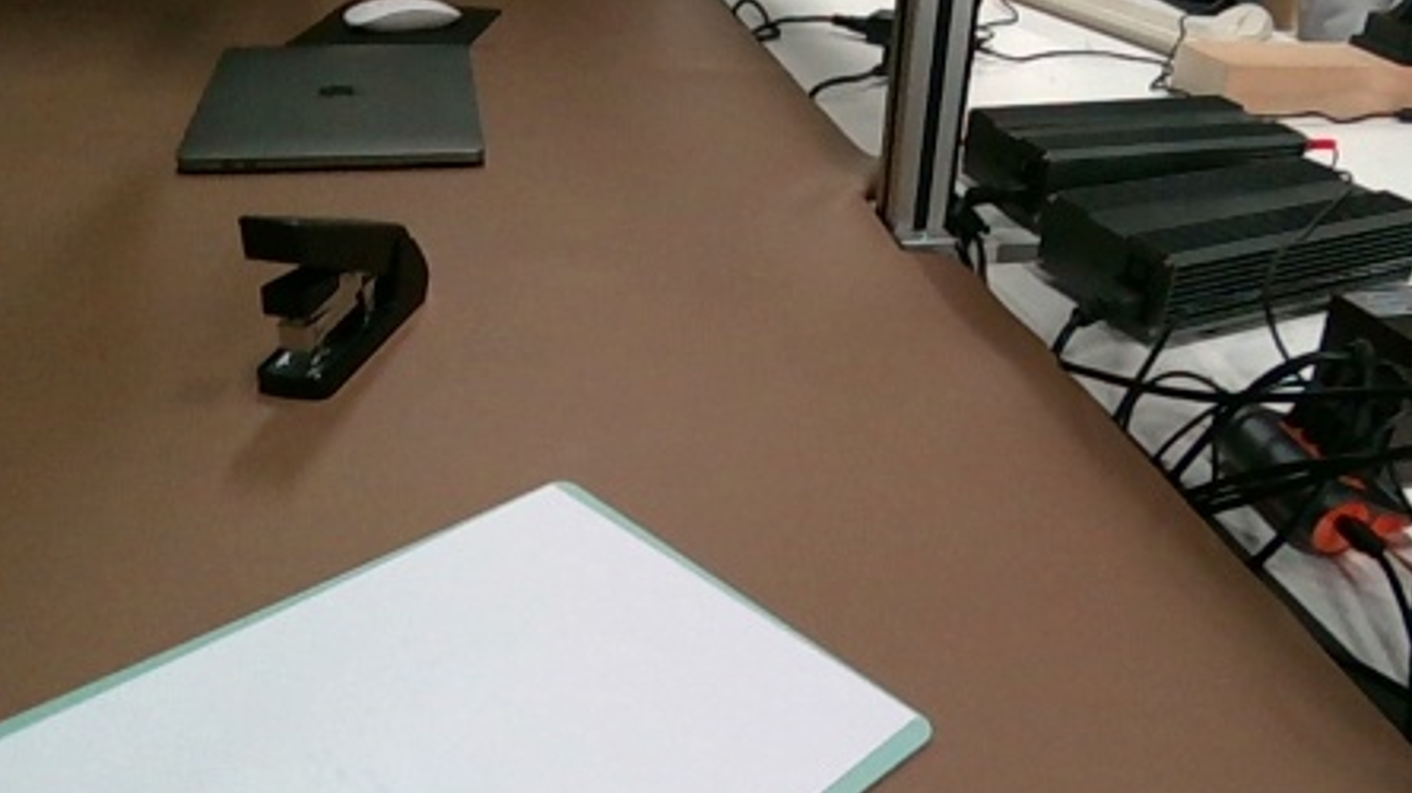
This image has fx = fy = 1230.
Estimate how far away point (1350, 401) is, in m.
0.58
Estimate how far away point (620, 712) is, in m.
0.44
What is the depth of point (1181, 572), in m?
0.54
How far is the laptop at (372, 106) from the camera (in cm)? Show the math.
True size ≈ 21.4 cm
Edge pixels: (196, 111), (478, 103)
Size in pixels = √((478 - 196)² + (111 - 103)²) = 282 px
Distance from the camera = focal length × true size / size in pixels = 1230 × 21.4 / 282 = 93.3 cm
